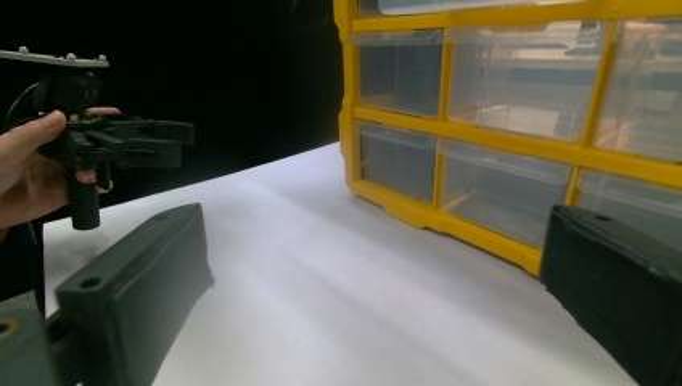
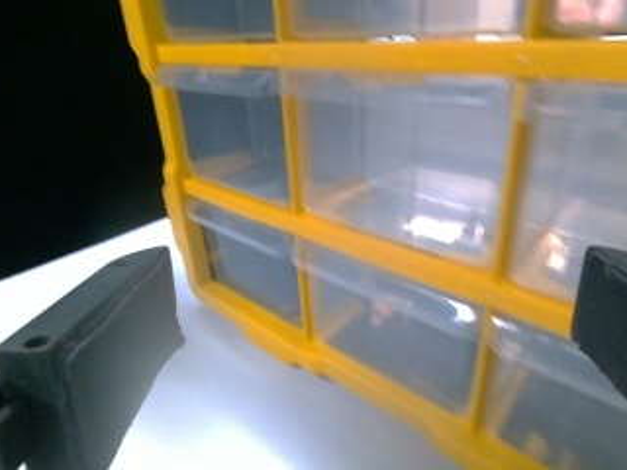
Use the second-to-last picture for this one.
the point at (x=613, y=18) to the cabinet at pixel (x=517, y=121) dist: 9.0 centimeters
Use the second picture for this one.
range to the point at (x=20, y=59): 103.9 centimeters
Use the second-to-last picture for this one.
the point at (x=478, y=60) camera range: 29.5 centimeters
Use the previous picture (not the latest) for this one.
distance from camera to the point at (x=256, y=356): 24.2 centimeters
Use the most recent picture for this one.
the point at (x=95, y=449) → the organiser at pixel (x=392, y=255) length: 16.3 centimeters
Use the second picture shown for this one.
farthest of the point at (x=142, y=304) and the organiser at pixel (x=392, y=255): the organiser at pixel (x=392, y=255)
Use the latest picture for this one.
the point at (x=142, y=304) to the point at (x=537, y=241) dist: 14.9 centimeters
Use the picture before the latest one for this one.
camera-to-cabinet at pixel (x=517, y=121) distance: 28.5 centimeters
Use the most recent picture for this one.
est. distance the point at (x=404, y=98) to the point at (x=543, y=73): 5.9 centimeters
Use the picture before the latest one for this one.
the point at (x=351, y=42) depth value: 38.4 centimeters
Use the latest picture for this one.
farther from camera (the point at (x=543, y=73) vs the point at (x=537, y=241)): the point at (x=537, y=241)
